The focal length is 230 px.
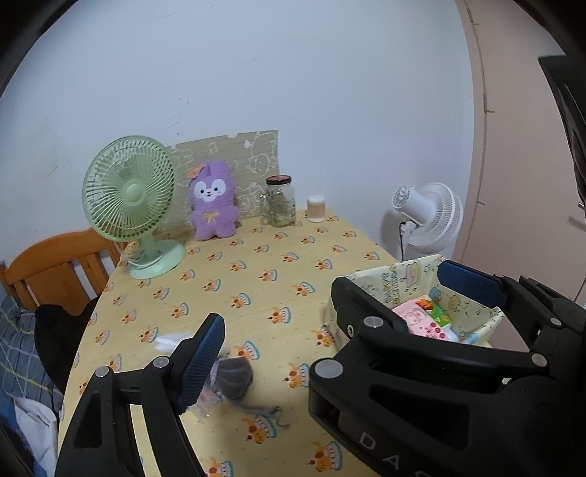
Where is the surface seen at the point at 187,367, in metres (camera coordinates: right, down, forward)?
(-0.041, 0.049, 0.070)

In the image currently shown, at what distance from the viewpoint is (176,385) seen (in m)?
0.062

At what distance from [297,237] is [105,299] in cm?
52.2

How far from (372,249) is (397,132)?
55.6 centimetres

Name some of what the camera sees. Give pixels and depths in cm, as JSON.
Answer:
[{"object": "box", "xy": [396, 279], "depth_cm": 29.6}, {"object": "grey soft pouch", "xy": [236, 378], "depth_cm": 22.0}]

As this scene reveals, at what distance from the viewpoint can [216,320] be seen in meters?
0.105

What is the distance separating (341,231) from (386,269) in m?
0.342

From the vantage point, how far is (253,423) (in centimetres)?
19.0

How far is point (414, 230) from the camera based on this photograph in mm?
776

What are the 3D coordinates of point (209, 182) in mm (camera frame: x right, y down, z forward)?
(-233, -159, 591)

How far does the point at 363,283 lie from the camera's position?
281 millimetres

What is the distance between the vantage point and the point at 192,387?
69mm

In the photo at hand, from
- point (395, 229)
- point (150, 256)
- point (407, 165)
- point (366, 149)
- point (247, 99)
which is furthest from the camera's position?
point (395, 229)

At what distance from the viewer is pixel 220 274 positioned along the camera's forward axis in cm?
46.2

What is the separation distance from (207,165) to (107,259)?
0.496 metres

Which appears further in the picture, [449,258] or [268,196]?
[449,258]

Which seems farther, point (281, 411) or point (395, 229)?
point (395, 229)

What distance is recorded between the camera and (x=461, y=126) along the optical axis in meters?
0.816
